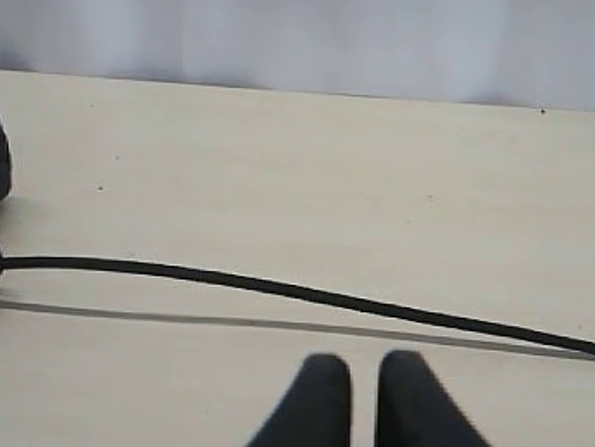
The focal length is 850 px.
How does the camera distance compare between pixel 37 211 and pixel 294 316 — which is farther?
pixel 37 211

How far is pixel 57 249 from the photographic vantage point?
0.51 m

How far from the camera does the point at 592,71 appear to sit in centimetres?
67.7

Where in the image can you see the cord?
(307, 295)

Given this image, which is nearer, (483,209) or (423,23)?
(483,209)

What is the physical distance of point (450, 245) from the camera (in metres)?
0.52

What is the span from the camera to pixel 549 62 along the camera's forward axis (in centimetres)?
67.8

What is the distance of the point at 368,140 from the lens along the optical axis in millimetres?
648

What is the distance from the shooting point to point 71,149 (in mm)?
619

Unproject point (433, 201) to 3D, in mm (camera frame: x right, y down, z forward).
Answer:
(92, -15, 570)

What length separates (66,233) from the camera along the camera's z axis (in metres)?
0.52

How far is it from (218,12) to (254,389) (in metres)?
0.39

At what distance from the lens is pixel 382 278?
490 millimetres

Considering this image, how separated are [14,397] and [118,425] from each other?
0.05m

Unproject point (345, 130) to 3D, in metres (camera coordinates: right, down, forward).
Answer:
(0.038, -0.073, 0.661)

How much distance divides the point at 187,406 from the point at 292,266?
12.6cm

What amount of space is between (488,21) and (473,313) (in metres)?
0.30

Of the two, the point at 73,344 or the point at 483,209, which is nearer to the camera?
the point at 73,344
